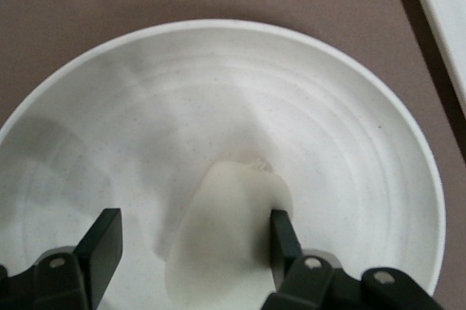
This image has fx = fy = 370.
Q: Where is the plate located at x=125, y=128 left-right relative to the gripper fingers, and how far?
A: 0.028 meters left
